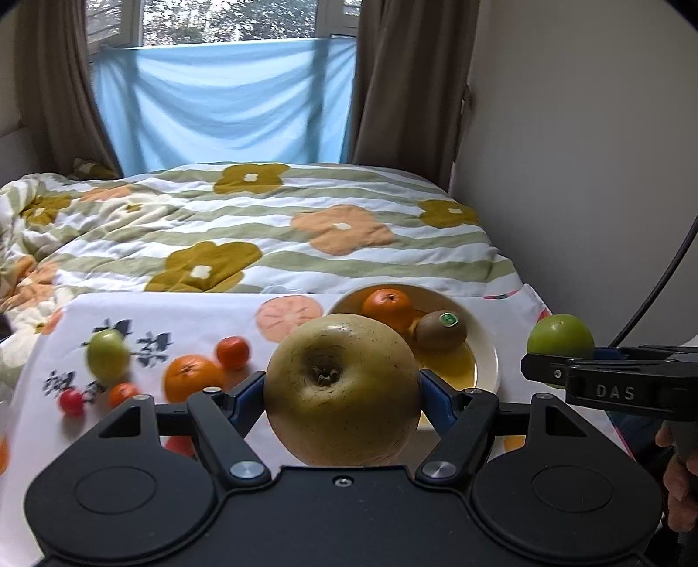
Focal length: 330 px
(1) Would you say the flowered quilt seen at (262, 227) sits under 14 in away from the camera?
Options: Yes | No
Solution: No
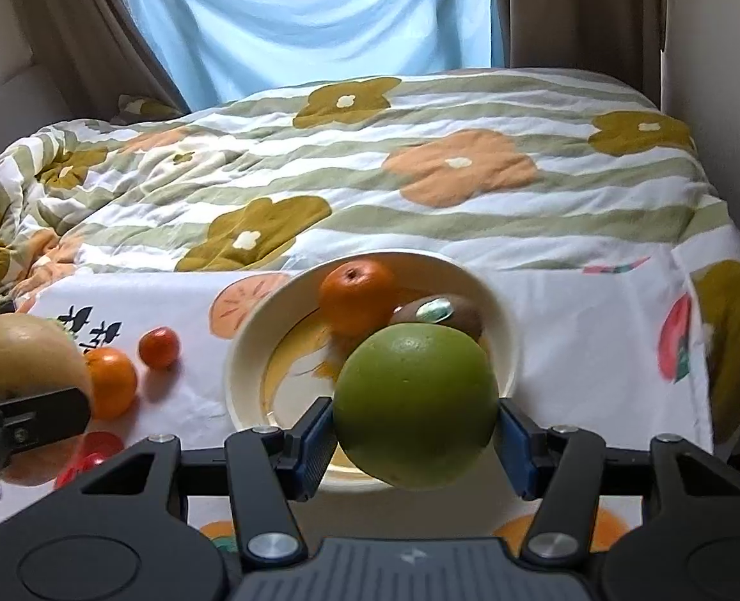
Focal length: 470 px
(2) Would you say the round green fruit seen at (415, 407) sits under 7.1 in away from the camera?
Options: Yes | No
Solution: Yes
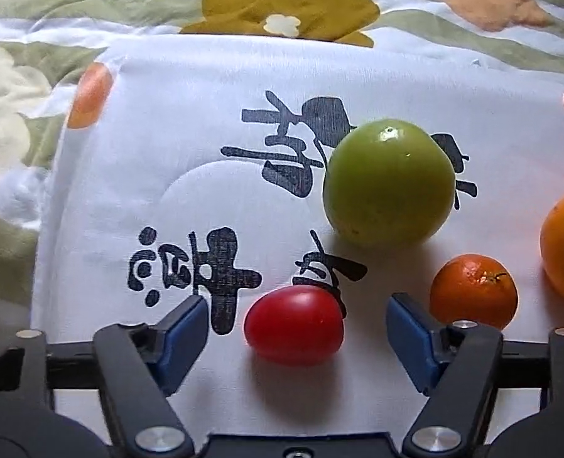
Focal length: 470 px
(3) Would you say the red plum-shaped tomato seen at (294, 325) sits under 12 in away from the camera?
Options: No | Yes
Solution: Yes
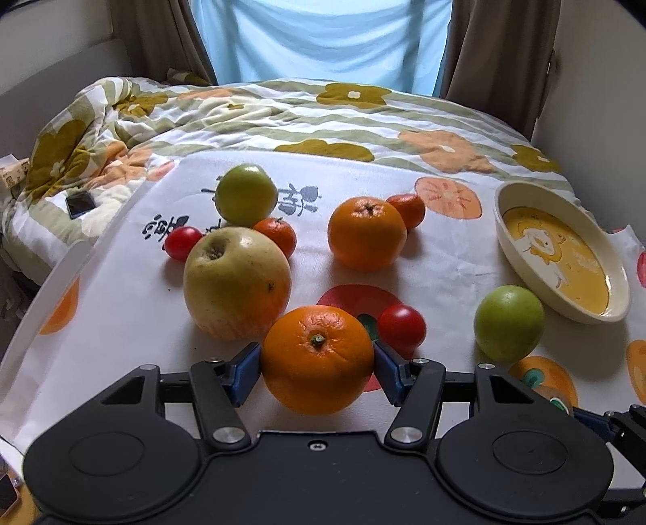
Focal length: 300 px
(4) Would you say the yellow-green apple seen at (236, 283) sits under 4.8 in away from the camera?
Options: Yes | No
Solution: No
